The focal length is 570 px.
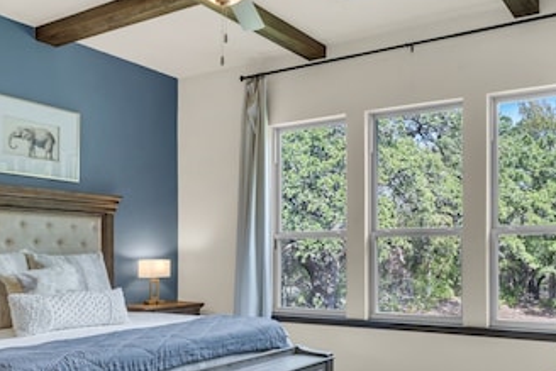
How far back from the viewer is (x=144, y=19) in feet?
14.2

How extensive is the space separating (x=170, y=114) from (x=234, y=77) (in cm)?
78

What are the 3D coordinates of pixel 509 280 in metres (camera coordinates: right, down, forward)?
(1.68, 0.68, 3.86)

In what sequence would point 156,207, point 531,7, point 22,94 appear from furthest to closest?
1. point 156,207
2. point 22,94
3. point 531,7

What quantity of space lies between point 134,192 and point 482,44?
10.9ft

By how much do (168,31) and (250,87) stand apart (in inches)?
33.9

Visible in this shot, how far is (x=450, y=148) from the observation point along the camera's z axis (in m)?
4.23

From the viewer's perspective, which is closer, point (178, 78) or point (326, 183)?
point (326, 183)

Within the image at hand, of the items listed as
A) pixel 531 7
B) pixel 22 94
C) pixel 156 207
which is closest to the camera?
pixel 531 7

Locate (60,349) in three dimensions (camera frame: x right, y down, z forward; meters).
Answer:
(-1.03, 0.80, 2.88)

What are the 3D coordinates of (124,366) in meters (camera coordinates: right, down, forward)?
(-0.73, 0.89, 2.85)

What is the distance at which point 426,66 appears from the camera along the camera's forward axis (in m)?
4.34

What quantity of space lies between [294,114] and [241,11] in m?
2.04

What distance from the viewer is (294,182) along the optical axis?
204 inches

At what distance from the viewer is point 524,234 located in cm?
379

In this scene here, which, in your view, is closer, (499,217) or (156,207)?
(499,217)

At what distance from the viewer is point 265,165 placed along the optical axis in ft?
16.9

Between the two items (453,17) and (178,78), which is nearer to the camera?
(453,17)

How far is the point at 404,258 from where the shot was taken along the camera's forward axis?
441 cm

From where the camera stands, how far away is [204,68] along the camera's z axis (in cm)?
565

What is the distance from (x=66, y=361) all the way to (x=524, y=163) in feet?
10.2

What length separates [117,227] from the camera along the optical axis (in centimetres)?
533

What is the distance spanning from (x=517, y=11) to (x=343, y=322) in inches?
107
